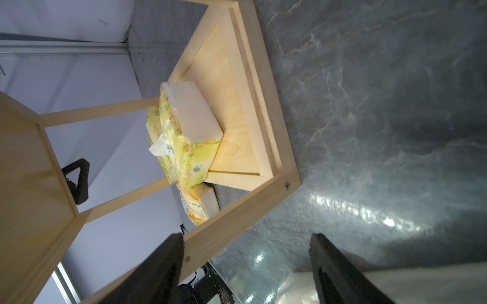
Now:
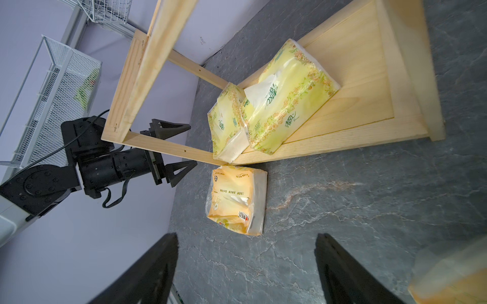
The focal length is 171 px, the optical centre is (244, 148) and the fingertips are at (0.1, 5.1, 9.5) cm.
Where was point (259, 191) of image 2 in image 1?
[208, 206]
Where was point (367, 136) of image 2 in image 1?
[250, 185]
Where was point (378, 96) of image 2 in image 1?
[249, 150]
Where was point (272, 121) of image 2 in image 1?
[182, 177]
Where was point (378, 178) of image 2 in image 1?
[270, 215]
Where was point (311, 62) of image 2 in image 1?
[181, 133]
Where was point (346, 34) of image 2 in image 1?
[212, 64]
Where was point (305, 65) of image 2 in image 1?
[178, 136]
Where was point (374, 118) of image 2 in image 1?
[250, 169]
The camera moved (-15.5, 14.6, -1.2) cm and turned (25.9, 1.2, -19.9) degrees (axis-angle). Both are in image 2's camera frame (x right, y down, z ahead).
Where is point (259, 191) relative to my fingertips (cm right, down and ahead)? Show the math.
Same point in image 1: (208, 206)
Lens distortion: small
With the camera's turn undone = (208, 206) rotated by (-25.9, -1.2, 19.9) degrees = (154, 291)
Parallax in x = 154 − 259 = -105 px
Pixels from centre = 154 − 244 = -90 px
Depth = (focal length × move right − pixels from centre × move ahead) / parallax = (171 × (-15.5) − (-90) × (-1.2)) / (-105) = (-2650.5 − 108) / (-105) = -2758.5 / (-105) = 26.3 cm
Right of the camera ≈ 2.4 cm
Down from the camera ≈ 6.1 cm
From the fingertips = (right, down, depth) − fingertips = (2.4, 6.1, 26.3) − (0.1, 5.1, 9.5) = (2.3, 1.0, 16.8) cm
If I closed now, would that point be between the fingertips? no
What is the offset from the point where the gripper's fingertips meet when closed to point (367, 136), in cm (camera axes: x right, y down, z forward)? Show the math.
Same point in image 1: (250, 185)
Lens distortion: small
With the camera's turn undone = (250, 185) rotated by (-25.9, -1.2, 19.9) degrees = (216, 279)
Parallax in x = 216 − 367 = -151 px
Pixels from centre = 216 − 244 = -28 px
Depth = (focal length × move right − pixels from centre × move ahead) / parallax = (171 × (-15.5) − (-28) × (-1.2)) / (-151) = (-2650.5 − 33.6) / (-151) = -2684.1 / (-151) = 17.8 cm
Right of the camera = (x − centre x) × depth / focal length = (367 − 244) × 17.8 / 171 = 12.8 cm
Down from the camera = (y − centre y) × depth / focal length = (136 − 148) × 17.8 / 171 = -1.2 cm
From the fingertips = (right, down, depth) − fingertips = (12.8, -1.2, 17.8) − (0.1, 5.1, 9.5) = (12.7, -6.3, 8.3) cm
If I closed now, would that point be between the fingertips? no
